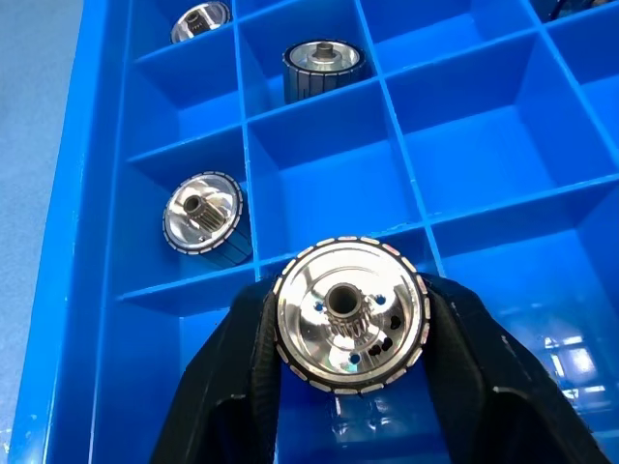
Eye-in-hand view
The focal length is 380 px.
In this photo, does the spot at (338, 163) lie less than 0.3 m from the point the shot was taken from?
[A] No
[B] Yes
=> B
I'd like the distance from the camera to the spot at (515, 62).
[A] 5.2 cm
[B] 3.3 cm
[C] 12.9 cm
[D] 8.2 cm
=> C
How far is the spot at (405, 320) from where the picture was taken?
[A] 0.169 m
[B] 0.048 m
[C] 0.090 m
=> C
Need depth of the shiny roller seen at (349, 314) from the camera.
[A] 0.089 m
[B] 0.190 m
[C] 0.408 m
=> A
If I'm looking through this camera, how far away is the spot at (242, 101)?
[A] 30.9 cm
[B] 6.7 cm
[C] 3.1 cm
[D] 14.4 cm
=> D
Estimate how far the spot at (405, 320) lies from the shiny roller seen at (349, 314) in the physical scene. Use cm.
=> 1.3 cm
